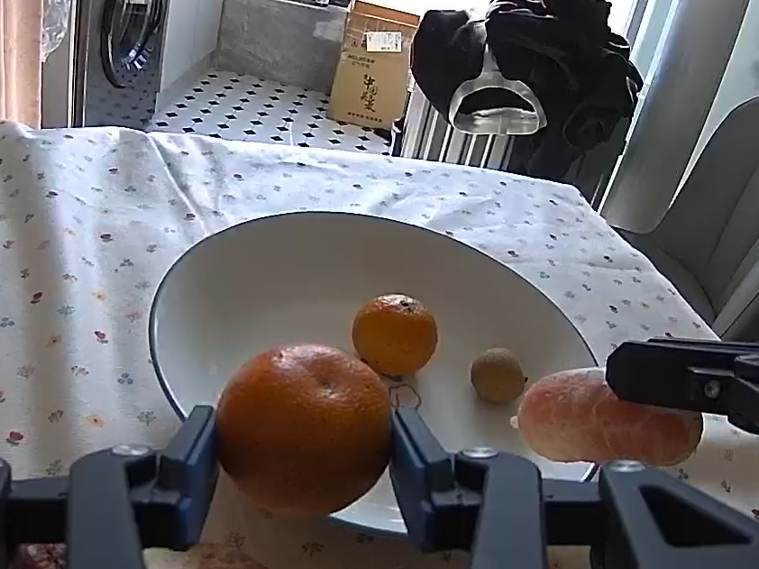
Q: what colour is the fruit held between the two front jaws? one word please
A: orange
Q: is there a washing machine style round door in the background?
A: yes, there's a round door at the upper left.
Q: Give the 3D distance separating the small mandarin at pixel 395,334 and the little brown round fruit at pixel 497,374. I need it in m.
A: 0.055
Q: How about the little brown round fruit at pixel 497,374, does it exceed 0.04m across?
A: No.
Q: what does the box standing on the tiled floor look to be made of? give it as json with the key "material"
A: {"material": "cardboard"}
